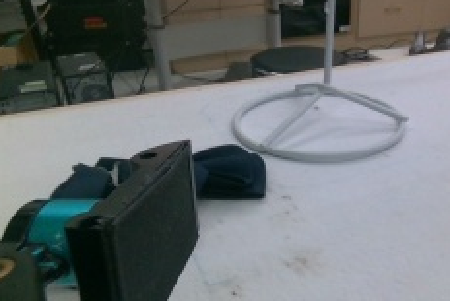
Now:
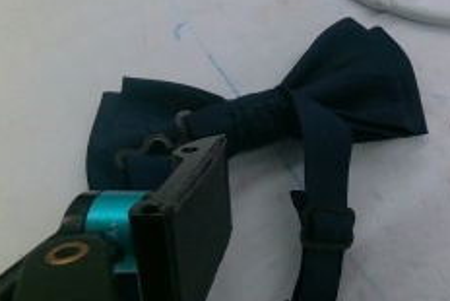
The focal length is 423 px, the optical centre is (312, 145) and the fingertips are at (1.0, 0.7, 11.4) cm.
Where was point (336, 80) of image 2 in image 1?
[217, 161]
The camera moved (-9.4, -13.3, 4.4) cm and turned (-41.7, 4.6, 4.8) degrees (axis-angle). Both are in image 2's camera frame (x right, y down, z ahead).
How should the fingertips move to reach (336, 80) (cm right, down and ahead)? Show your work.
In image 1: (217, 161)
Lens distortion: small
Corrected for the turn = (217, 161) rotated by (41.7, -4.6, -4.8) degrees = (132, -194)
Parallax in y = -194 - 80 = -274 px
Pixels from centre = -194 - 145 = -339 px
Depth = (focal length * move down - pixels from centre * move ahead) / parallax = (423 * (-13.3) - (-339) * 4.4) / (-274) = (-5625.9 - (-1491.6)) / (-274) = -4134.3 / (-274) = 15.1 cm
Right of the camera = (x - centre x) * depth / focal length = (336 - 312) * 15.1 / 423 = 0.9 cm
Down from the camera = (y - centre y) * depth / focal length = (80 - 145) * 15.1 / 423 = -2.3 cm
Offset = (right, down, depth) - fingertips = (0.9, -2.3, 15.1) - (1.0, 0.7, 11.4) = (-0.1, -3.0, 3.7) cm
Between the fingers? no
